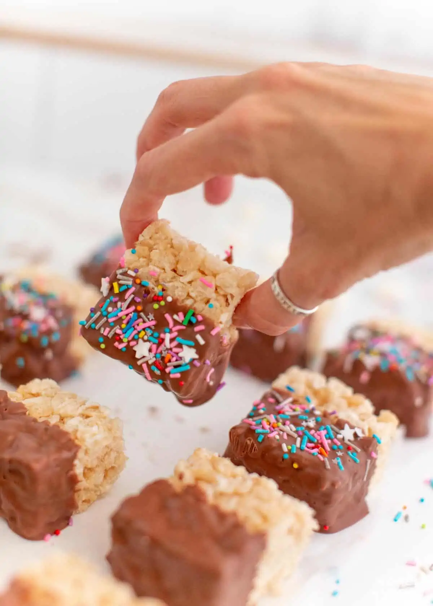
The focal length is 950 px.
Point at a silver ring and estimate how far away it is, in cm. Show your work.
Pixel: (287, 300)
Edges: (270, 283), (310, 315)
Apparent span = √((310 − 270)² + (315 − 283)²) = 51 px
Physical span ≈ 1.8 cm
Depth = focal length × physical span ÷ apparent span = 950 × 1.8 ÷ 51 = 33.5 cm
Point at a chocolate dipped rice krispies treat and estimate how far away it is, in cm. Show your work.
Pixel: (170, 314)
Edges: (153, 223), (188, 405)
Apparent span = √((188 − 153)² + (405 − 223)²) = 185 px
Physical span ≈ 7.0 cm
Depth = focal length × physical span ÷ apparent span = 950 × 7.0 ÷ 185 = 35.9 cm
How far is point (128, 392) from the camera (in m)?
0.451
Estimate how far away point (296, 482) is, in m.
0.366
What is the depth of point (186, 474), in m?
0.345
